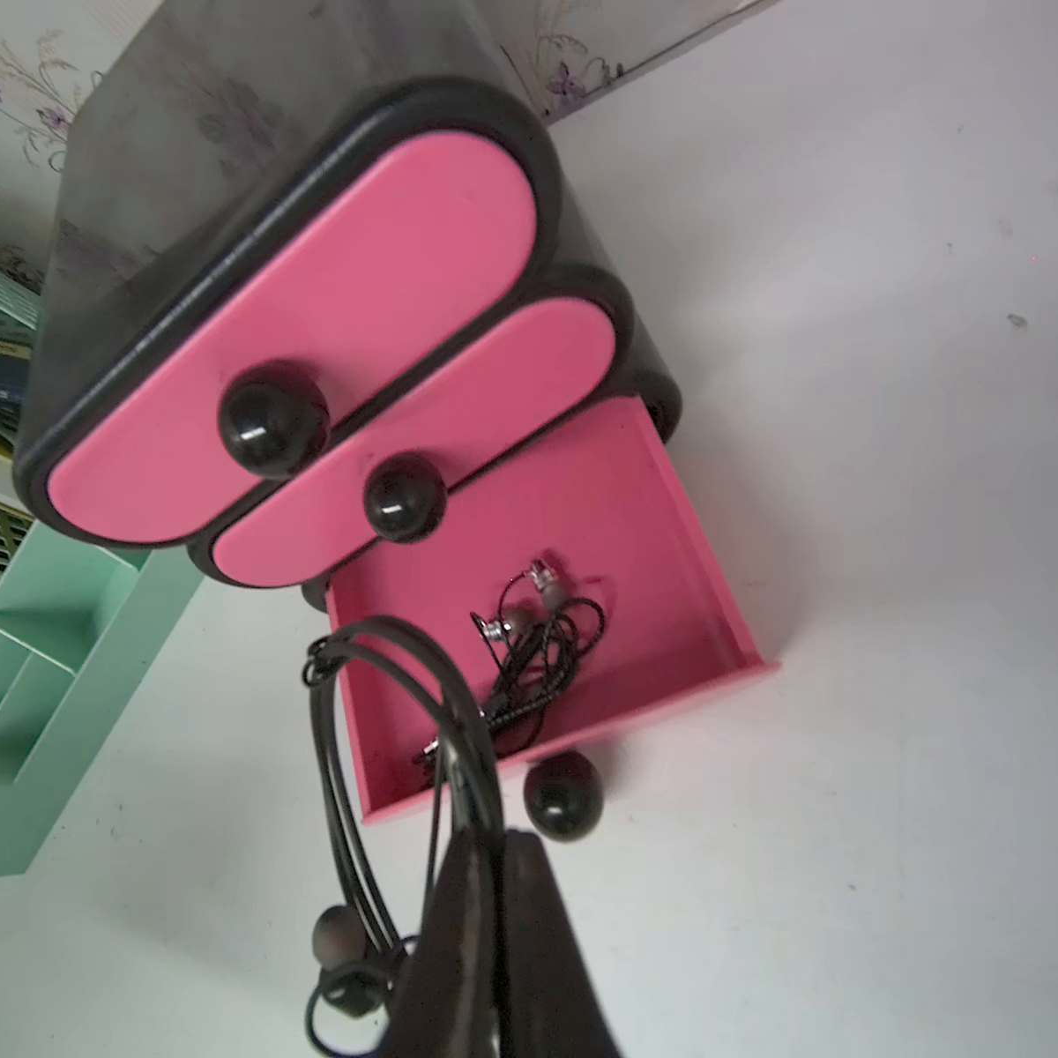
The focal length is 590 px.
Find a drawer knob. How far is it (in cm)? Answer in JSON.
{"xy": [274, 416], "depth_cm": 15.9}
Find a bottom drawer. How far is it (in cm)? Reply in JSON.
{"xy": [585, 504], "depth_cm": 27.1}
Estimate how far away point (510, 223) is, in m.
0.148
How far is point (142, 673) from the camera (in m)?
0.433
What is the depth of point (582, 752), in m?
0.250
